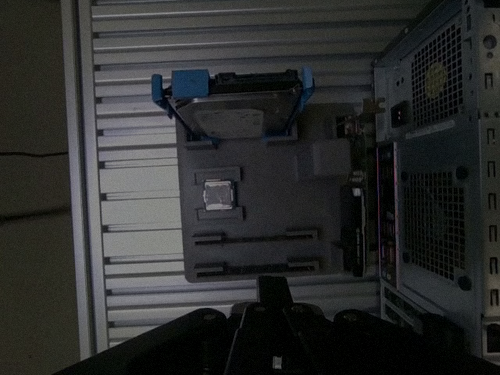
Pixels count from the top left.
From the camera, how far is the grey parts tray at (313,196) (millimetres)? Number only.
371
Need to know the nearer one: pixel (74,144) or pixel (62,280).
pixel (74,144)
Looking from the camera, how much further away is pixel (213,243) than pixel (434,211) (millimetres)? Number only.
93
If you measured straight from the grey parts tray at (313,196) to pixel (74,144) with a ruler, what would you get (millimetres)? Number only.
297
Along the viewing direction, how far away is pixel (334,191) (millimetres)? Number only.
371
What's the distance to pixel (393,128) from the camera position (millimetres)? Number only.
354
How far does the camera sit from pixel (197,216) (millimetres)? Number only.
362
